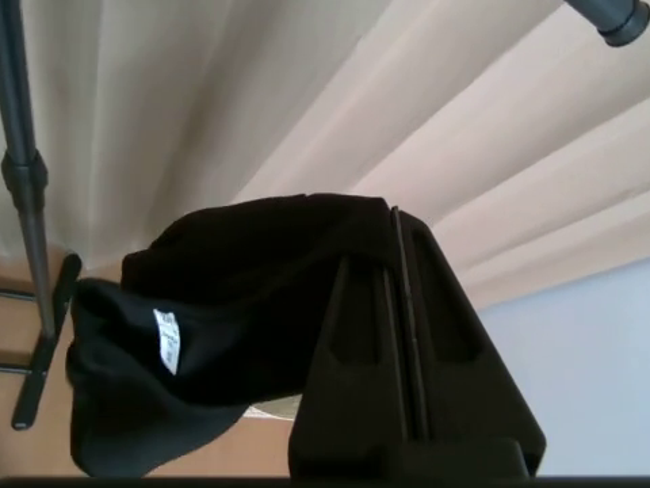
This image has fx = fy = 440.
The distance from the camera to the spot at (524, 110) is 0.548 m.
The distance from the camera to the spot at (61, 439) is 1.042 m.
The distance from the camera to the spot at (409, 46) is 0.501 m.
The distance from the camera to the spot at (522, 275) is 0.977 m.
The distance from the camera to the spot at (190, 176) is 0.829 m.
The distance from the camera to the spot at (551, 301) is 1.014 m.
